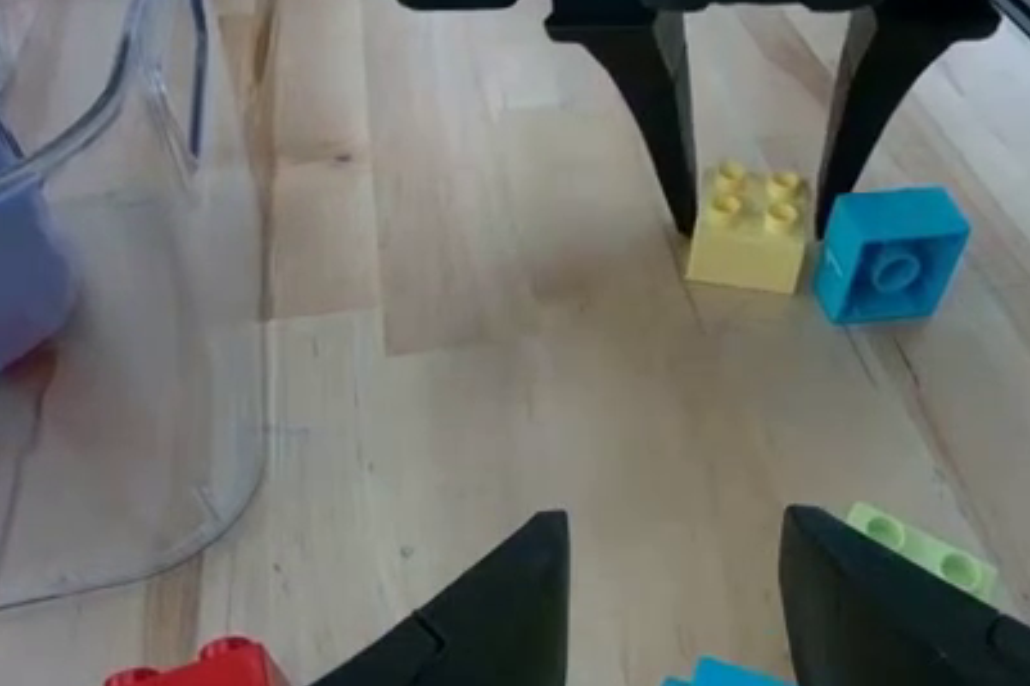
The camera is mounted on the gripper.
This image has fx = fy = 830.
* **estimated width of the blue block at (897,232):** 4 cm
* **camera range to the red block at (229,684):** 14 cm
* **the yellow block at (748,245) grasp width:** 3 cm
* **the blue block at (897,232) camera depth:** 22 cm
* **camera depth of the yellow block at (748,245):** 24 cm
